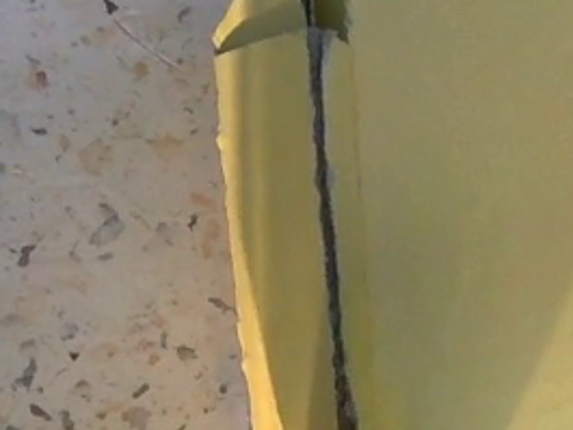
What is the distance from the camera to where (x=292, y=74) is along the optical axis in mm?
93

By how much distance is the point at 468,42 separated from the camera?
10.0 cm

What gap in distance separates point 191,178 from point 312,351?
0.031m

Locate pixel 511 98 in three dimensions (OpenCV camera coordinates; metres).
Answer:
(0.028, -0.015, 0.103)

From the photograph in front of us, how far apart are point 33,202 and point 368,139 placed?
41 millimetres

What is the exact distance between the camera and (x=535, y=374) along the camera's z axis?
10.6cm

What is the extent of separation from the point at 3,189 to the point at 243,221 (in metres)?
0.028

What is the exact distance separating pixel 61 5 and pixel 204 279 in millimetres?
39

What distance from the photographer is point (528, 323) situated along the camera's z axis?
105 mm

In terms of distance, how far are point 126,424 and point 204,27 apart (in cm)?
5.2

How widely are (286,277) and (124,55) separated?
0.115ft

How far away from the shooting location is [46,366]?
0.343 feet

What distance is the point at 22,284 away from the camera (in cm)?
10.3

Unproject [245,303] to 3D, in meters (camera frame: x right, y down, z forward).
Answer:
(-0.005, 0.011, 0.110)

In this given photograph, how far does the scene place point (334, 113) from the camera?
0.090 m

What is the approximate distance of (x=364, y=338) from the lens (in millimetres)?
90

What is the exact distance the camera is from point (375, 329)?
0.094 meters

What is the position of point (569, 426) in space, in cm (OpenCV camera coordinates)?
(3.8, 2.8, 10.9)
